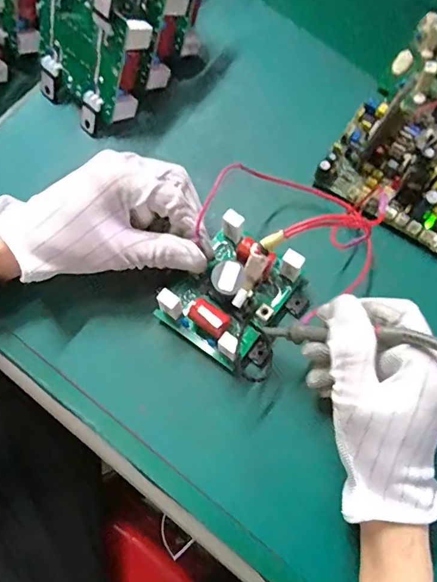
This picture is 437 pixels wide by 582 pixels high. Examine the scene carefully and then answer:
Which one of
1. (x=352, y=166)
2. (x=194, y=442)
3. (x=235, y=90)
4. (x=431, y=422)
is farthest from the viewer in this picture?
(x=235, y=90)

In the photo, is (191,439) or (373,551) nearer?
(373,551)

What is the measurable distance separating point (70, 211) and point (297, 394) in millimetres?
195

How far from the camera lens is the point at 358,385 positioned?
0.230 m

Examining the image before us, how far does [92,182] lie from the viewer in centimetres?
28.9

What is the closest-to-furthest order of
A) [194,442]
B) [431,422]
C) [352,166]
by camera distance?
[431,422] → [194,442] → [352,166]

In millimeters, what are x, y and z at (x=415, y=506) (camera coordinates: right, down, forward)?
(113, 124, 227)

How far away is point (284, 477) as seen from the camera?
276 mm

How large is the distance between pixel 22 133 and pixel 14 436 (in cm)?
39.3

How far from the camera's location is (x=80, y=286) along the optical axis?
33.4 centimetres

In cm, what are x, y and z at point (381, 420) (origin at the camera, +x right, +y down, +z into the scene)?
(8.8, 7.1, 22.3)

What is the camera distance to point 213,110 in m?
0.396

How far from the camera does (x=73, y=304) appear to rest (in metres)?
0.331

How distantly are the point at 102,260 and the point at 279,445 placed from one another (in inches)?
6.81

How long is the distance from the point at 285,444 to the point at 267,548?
0.071m

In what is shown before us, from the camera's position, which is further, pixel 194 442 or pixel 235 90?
pixel 235 90

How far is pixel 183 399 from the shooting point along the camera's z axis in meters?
0.303

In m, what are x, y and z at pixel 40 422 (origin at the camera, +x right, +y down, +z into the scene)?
(-0.249, 0.186, 0.578)

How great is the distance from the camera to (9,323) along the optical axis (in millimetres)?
329

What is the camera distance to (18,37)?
1.308ft

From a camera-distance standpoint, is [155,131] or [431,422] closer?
[431,422]

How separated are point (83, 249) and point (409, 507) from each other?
0.255 metres

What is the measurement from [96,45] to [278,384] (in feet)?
0.920
